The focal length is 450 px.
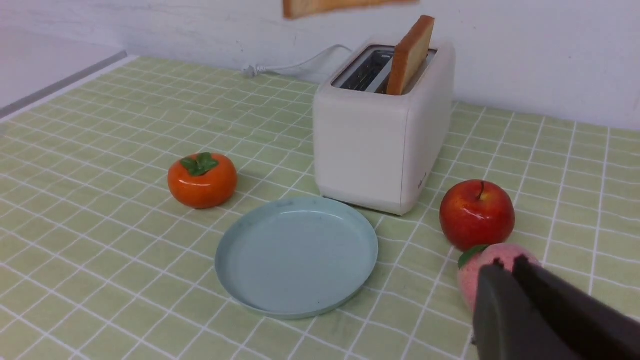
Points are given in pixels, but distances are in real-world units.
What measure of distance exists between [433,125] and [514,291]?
47.7 centimetres

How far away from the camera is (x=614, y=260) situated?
19.41 inches

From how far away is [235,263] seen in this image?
527 millimetres

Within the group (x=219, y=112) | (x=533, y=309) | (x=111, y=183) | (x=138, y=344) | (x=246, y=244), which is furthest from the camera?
(x=219, y=112)

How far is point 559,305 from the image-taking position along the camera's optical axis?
0.297ft

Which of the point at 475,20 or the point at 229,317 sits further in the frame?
the point at 475,20

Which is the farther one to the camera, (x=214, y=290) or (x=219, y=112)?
(x=219, y=112)

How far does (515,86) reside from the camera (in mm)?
762

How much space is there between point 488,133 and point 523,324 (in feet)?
2.221

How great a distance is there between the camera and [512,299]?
0.305 ft

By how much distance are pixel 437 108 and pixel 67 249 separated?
494 mm

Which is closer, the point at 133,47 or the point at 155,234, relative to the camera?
the point at 155,234

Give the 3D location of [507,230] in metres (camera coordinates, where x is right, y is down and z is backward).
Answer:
(0.189, 0.045, -0.483)

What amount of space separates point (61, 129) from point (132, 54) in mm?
423

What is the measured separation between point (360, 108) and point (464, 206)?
0.500 feet

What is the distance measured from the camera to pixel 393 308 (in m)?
0.462

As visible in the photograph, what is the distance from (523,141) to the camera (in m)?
0.693

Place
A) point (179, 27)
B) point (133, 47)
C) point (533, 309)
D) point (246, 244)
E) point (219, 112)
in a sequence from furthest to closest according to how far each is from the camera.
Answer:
point (133, 47)
point (179, 27)
point (219, 112)
point (246, 244)
point (533, 309)

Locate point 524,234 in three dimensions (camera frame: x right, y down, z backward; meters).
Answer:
(0.230, 0.055, -0.536)

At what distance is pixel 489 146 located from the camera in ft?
2.263

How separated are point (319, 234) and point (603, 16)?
0.510m

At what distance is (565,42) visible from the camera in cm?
68.9

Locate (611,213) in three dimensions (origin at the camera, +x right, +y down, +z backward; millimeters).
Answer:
(342, 30, -552)
